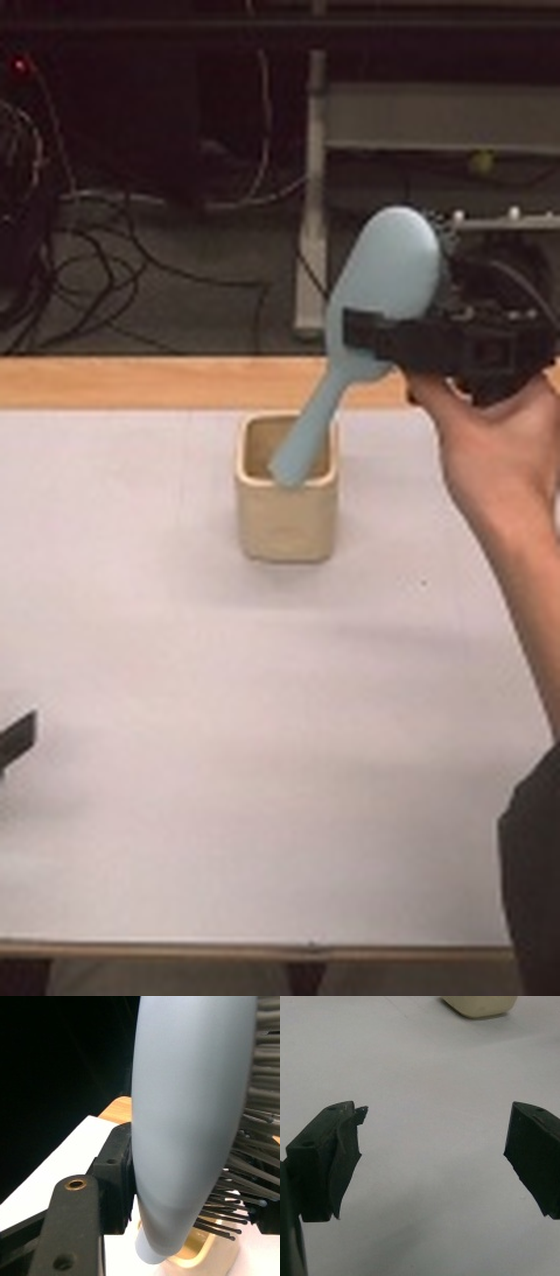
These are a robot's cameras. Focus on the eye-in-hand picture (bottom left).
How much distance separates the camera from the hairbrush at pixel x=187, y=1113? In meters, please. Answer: That's 0.052 meters.
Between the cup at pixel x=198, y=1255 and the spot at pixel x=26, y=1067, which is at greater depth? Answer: The spot at pixel x=26, y=1067, by depth.
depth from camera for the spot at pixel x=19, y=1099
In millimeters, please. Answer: The spot at pixel x=19, y=1099 sits about 1126 millimeters away.
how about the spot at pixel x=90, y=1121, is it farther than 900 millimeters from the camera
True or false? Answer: false
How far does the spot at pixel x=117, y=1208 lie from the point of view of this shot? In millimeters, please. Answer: Close to 79 millimeters.
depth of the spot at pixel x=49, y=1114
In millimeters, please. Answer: Approximately 1266 millimeters.
